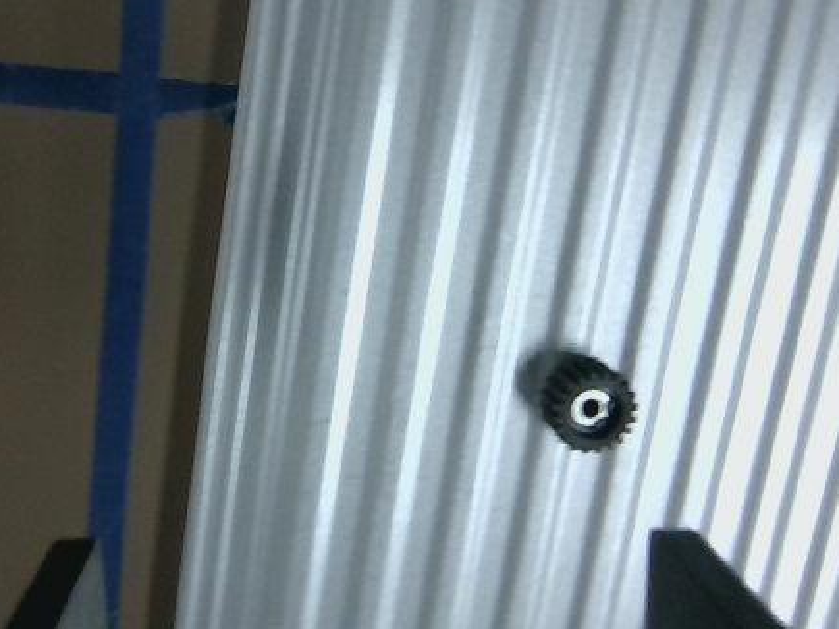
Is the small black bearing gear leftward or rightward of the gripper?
Right.
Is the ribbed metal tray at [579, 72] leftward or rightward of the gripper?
Right.
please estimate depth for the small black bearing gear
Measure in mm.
220 mm.
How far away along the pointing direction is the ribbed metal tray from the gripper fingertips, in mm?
67 mm.
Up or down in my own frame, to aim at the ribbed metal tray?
Up.
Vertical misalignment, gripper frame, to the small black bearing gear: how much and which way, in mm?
11 mm up.
